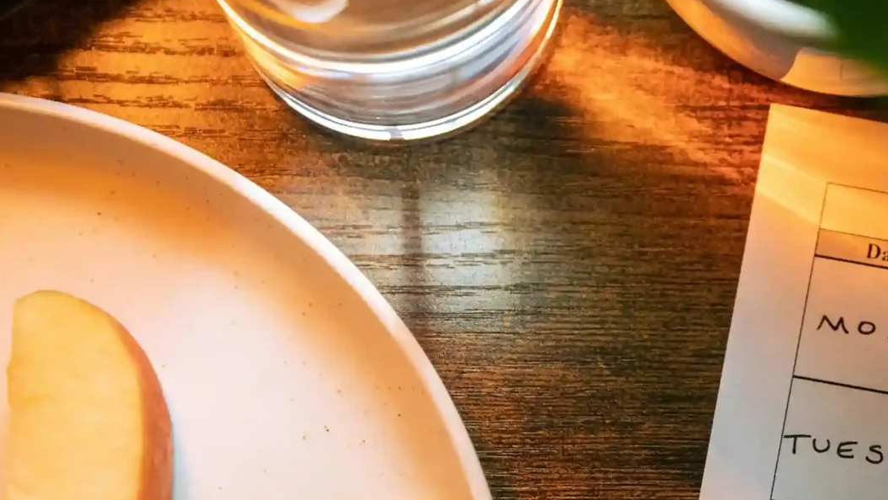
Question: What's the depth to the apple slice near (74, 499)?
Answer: Close to 48 centimetres.

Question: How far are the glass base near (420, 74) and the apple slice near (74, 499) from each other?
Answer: Close to 10 centimetres.

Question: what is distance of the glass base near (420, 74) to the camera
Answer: I'd say 50 centimetres.

